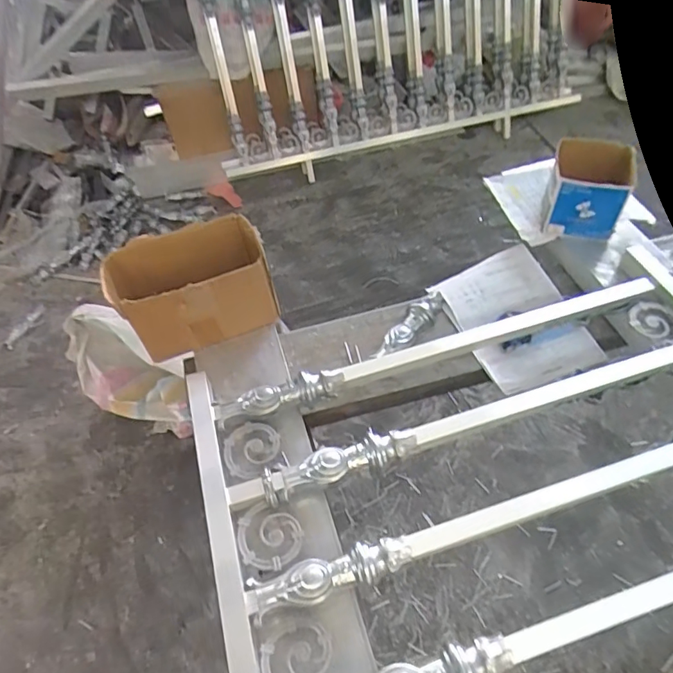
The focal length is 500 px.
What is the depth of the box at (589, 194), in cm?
95.3
